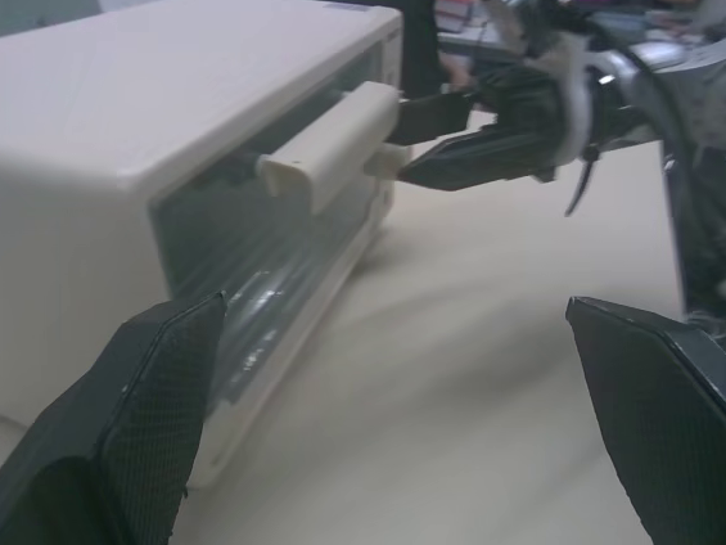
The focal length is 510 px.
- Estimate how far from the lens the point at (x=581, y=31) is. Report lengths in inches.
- roughly 9.7 inches
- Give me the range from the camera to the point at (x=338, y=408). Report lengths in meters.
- roughly 0.296 meters
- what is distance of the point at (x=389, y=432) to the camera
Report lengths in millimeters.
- roughly 282 millimeters
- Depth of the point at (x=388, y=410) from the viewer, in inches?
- roughly 11.6 inches
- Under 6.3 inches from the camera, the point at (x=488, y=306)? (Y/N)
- N
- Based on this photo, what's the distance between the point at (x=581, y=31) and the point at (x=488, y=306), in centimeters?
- roughly 19.1 centimeters
